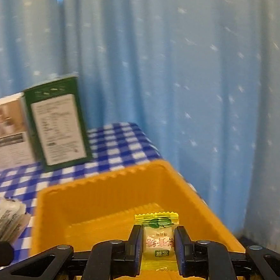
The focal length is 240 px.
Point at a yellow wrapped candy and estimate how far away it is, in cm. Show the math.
Position in the image: (158, 241)
Endpoints: (156, 212), (156, 271)
Apparent size = 271 − 212 = 59 px
True size ≈ 3.6 cm
Depth = focal length × true size / apparent size = 240 × 3.6 / 59 = 14.6 cm
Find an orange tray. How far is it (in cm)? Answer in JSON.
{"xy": [108, 196], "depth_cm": 36.8}
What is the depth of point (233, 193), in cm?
103.6
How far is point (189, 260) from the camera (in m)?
0.10
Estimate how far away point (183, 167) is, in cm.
93.6
